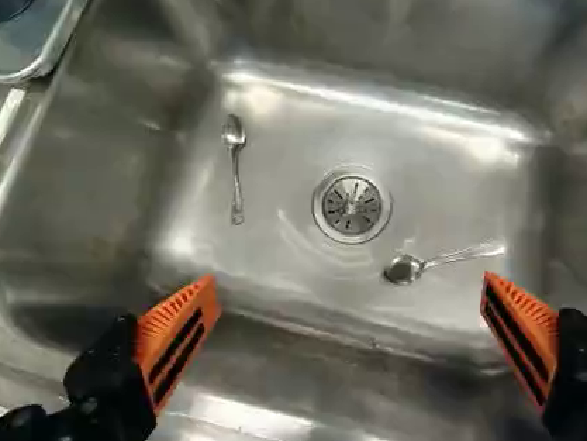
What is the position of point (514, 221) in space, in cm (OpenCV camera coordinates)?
(30.3, 0.2, 42.2)

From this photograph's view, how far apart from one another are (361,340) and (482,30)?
39.9cm

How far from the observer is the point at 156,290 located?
1.574 feet

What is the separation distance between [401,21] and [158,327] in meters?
0.393

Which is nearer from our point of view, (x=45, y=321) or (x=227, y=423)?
(x=227, y=423)

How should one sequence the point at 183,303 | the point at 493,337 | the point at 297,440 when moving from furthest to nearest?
the point at 493,337
the point at 297,440
the point at 183,303

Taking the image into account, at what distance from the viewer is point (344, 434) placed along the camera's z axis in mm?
229

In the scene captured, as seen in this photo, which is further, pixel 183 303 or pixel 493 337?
pixel 493 337

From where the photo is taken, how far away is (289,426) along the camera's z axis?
23.7 centimetres

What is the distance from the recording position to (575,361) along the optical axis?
0.100 m

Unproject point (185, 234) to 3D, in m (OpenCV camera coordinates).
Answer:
(-0.148, 0.018, 0.501)

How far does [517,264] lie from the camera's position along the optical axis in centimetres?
41.2

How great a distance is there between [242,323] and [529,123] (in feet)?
1.539

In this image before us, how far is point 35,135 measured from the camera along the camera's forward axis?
31.9 centimetres

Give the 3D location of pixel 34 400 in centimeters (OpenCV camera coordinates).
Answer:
(-18.1, 12.7, 27.1)

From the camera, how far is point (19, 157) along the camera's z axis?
0.314 metres

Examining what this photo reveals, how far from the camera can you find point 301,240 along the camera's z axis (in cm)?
47.8

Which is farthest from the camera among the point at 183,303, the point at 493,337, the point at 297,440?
the point at 493,337

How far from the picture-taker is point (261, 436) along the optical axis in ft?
0.782

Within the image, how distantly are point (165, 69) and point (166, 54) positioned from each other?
0.019m

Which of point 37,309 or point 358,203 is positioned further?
point 358,203

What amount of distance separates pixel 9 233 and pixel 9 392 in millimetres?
125

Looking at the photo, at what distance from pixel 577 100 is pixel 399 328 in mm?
360
